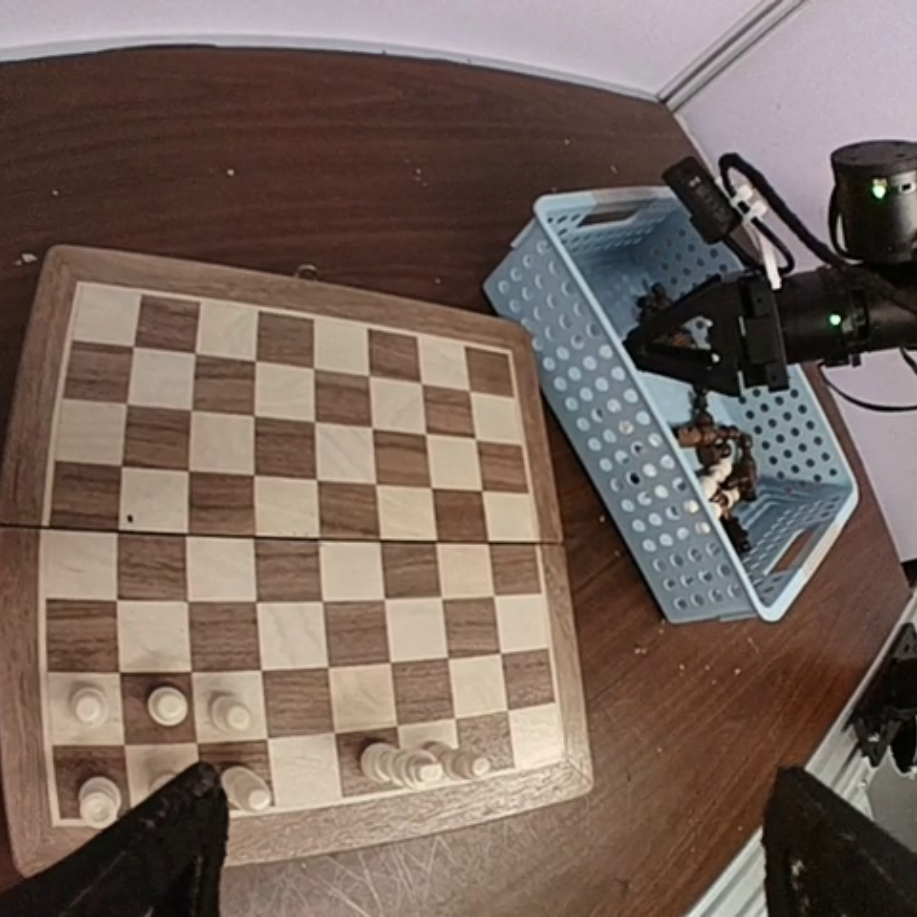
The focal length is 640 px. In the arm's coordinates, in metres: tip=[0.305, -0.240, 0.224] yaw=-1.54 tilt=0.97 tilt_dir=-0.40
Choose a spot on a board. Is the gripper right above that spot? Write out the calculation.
Board: pixel (276, 497)
Going straight down, the gripper lands at: (261, 760)
Error right in the picture ~ -0.006 m, ignoring height (the point only appears right of the landing spot because of the viewpoint)
Error up in the picture ~ 0.117 m
Picture right, in the arm's axes = (cos(yaw), sin(yaw)) = (cos(-1.54), sin(-1.54)) = (0.031, -1.000)
Picture up, in the arm's axes = (-sin(yaw), cos(yaw)) = (1.000, 0.031)
Move = error right * picture right + error up * picture up = -0.006 * (0.031, -1.000) + 0.117 * (1.000, 0.031) = (0.117, 0.010) m
New position = tip + move = (0.305, -0.240) + (0.117, 0.010) = (0.422, -0.230) m
Distance to move = sqrt(0.117**2 + 0.010**2) = 0.117 m
Lined up (within 0.02 m)? 0.117 >= 0.02, so no
